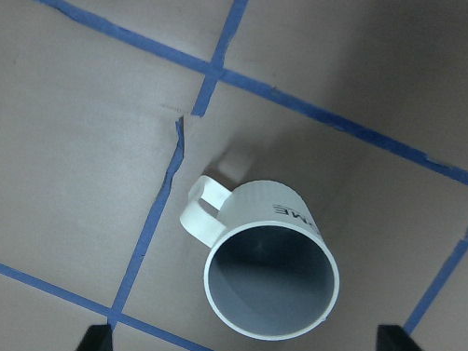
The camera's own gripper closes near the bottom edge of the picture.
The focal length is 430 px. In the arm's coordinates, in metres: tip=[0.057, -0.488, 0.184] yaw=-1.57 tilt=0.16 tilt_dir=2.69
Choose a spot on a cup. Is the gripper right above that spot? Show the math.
Cup: pixel (270, 276)
Spot straight below the gripper: (240, 226)
Gap right in the image ~ 0.024 m
Gap up in the image ~ -0.067 m
Image right, in the arm's axes = (cos(yaw), sin(yaw)) = (cos(-1.57), sin(-1.57)) = (0.001, -1.000)
Image up, in the arm's axes = (-sin(yaw), cos(yaw)) = (1.000, 0.001)
Move = gap right * image right + gap up * image up = 0.024 * (0.001, -1.000) + (-0.067) * (1.000, 0.001) = (-0.067, -0.024) m
Goal = tip + move = (0.057, -0.488) + (-0.067, -0.024) = (-0.010, -0.512) m
Distance to move = sqrt((-0.067)**2 + (-0.024)**2) = 0.071 m
Lined up (within 0.02 m)? 0.071 >= 0.02, so no
